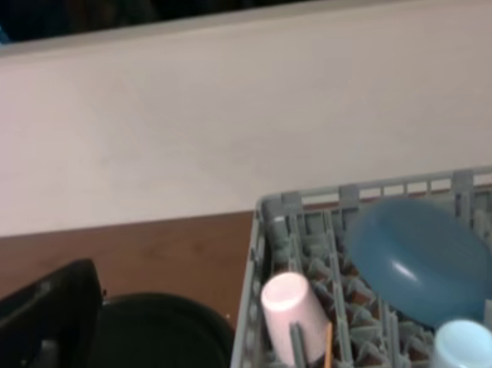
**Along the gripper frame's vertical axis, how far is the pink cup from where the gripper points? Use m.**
Down by 0.277m.

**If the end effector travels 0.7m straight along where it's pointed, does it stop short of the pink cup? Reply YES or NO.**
NO.

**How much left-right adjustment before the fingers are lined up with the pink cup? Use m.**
Left by 0.021m.

